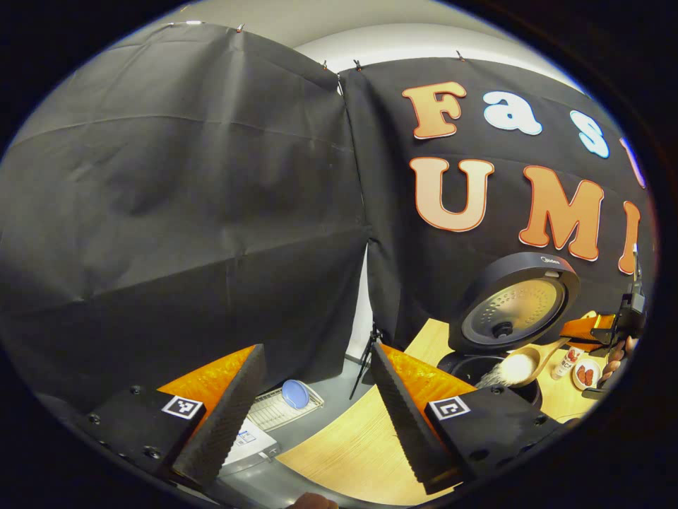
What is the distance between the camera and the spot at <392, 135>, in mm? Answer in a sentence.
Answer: The distance from the camera to the spot at <392, 135> is 895 mm.
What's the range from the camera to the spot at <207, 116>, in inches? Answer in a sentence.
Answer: The range from the camera to the spot at <207, 116> is 14.8 in.
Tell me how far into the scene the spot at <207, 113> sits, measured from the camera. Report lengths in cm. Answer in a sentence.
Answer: The spot at <207, 113> sits 37.5 cm from the camera.
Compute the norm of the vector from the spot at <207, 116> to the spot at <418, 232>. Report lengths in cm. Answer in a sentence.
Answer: The distance of the spot at <207, 116> from the spot at <418, 232> is about 92.3 cm.
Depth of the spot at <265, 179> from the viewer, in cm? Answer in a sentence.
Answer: The spot at <265, 179> sits 55.7 cm from the camera.
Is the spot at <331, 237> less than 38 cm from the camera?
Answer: No.
